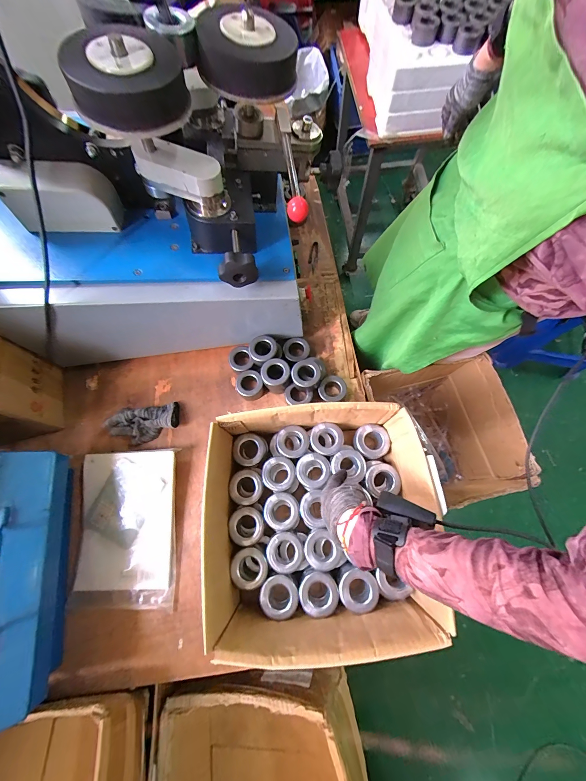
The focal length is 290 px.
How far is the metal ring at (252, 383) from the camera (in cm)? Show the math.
Endpoints: (250, 369), (250, 399)
Physical span ≈ 6.7 cm
Span in pixels = 399 − 369 = 30 px
Depth = focal length × physical span ÷ span in pixels = 290 × 6.7 ÷ 30 = 64.8 cm
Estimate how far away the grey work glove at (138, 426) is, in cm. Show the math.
Endpoints: (105, 428), (180, 418)
Physical span ≈ 16.5 cm
Span in pixels = √((180 − 105)² + (428 − 418)²) = 76 px
Depth = focal length × physical span ÷ span in pixels = 290 × 16.5 ÷ 76 = 63.0 cm
